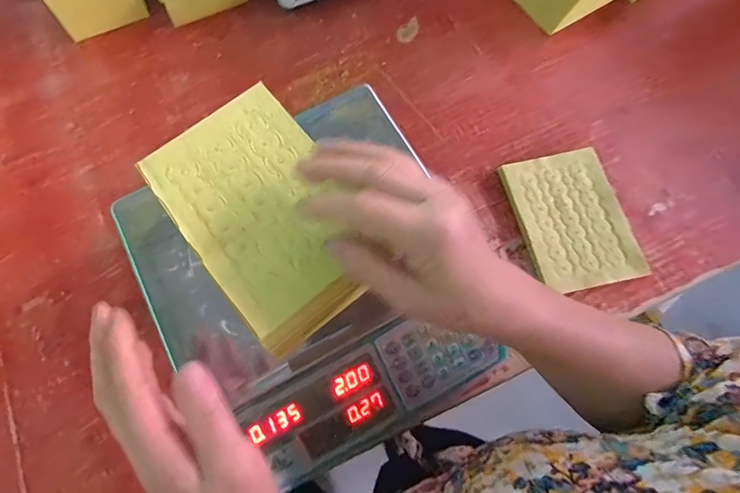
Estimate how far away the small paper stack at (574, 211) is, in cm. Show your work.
Edges: (548, 156), (598, 287)
Physical span ≈ 16.7 cm
Apparent span = √((598 - 548)² + (287 - 156)²) = 140 px
Focal length ≈ 420 px
Depth = focal length × physical span / apparent span = 420 × 16.7 / 140 = 50.1 cm
